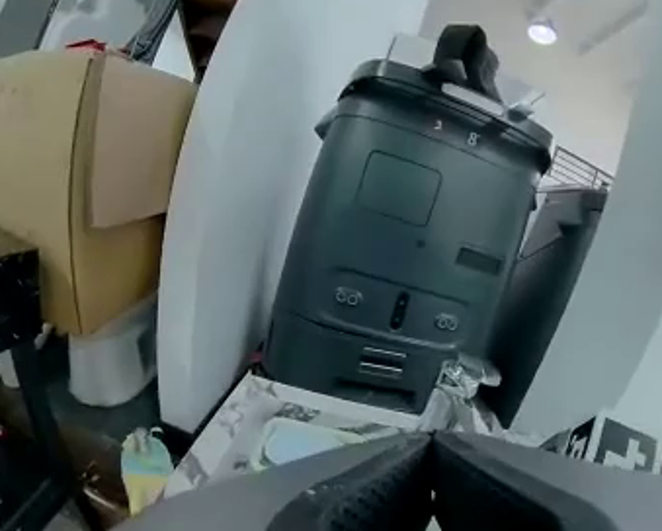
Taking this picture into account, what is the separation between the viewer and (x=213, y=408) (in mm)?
785

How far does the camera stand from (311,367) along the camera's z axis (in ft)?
2.220

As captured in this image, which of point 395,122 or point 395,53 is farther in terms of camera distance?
point 395,53

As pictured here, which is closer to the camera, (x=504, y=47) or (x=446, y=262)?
(x=446, y=262)

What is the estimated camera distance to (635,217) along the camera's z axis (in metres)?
0.341

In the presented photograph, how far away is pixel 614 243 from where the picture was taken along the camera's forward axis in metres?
0.387

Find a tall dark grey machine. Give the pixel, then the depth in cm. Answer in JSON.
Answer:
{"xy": [416, 243], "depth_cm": 59.9}

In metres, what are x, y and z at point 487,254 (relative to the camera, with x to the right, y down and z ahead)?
(0.343, -0.030, 0.592)

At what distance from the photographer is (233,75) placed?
52.9cm

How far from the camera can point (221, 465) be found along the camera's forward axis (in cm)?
23.1

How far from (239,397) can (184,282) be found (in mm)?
372

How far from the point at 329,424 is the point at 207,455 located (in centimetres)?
13.8

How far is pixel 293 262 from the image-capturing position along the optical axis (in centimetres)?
69.1

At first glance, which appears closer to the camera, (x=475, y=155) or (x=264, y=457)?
(x=264, y=457)

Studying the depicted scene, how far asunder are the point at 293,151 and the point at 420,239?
504 millimetres

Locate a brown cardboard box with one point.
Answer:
(53, 184)

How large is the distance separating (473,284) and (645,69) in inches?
25.93

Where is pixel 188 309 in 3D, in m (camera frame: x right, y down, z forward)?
(-0.299, 0.085, 0.620)

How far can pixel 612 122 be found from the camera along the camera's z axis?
139.41 inches
